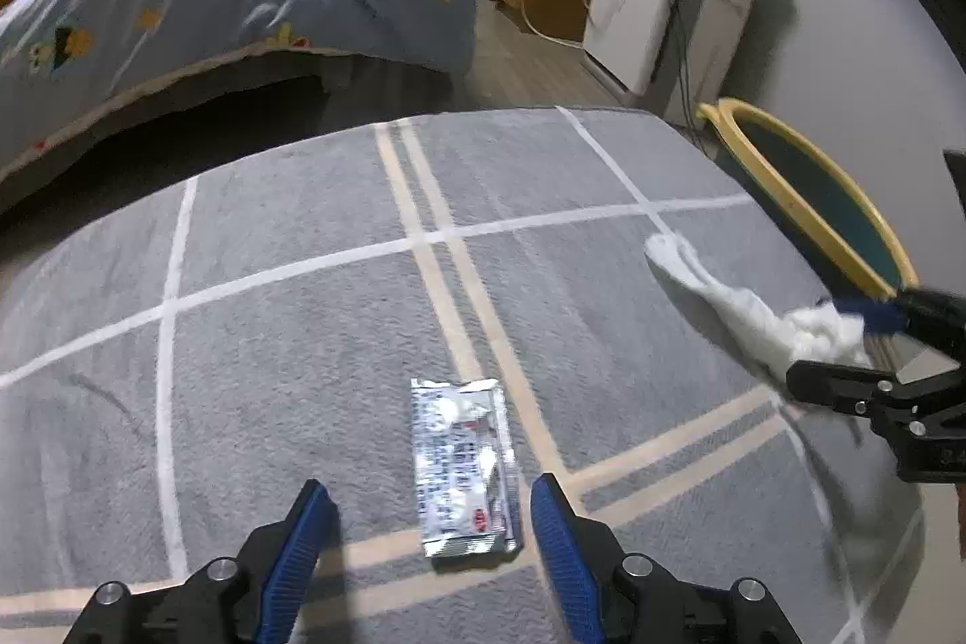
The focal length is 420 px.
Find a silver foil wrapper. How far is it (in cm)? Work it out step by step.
Position in the image: (462, 468)
Opposite edges: (414, 472), (516, 466)
Apparent size = √((516 - 414)² + (472 - 466)²) = 102 px
Real size ≈ 3.3 cm
Depth = focal length · real size / apparent size = 420 · 3.3 / 102 = 13.6 cm
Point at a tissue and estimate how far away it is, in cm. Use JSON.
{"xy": [743, 310], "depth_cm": 14.6}
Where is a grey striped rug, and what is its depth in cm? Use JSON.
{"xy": [298, 357], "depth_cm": 14.8}
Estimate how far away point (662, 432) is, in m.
0.138
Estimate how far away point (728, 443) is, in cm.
13.5
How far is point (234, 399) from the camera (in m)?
0.139
